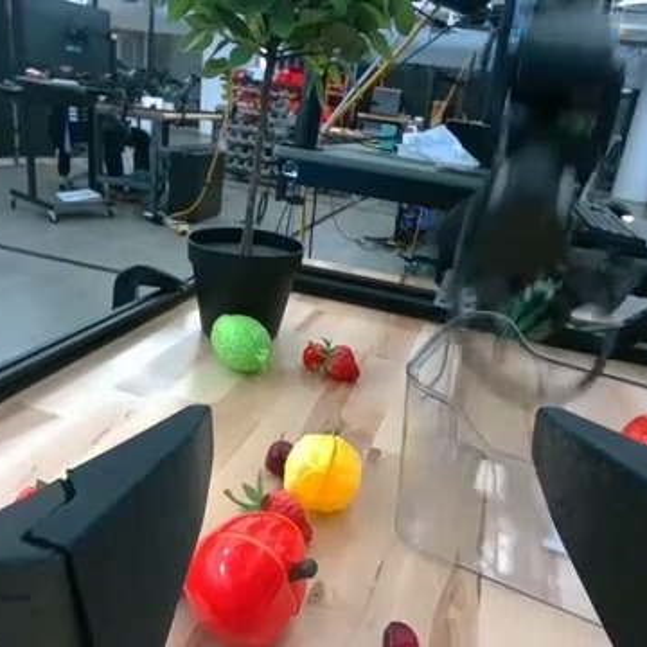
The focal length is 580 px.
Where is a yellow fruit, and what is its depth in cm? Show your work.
Pixel: (324, 460)
Endpoints: (322, 434), (322, 511)
Size in the image = 511 − 434 = 77 px
Actual size ≈ 4.8 cm
Depth = focal length × actual size ÷ size in the image = 580 × 4.8 ÷ 77 = 36.2 cm
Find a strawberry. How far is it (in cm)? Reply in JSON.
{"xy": [275, 502], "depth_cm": 32.3}
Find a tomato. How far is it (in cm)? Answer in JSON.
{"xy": [248, 576], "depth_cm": 25.9}
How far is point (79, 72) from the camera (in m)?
4.356
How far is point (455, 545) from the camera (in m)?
0.346
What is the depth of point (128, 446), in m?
0.085
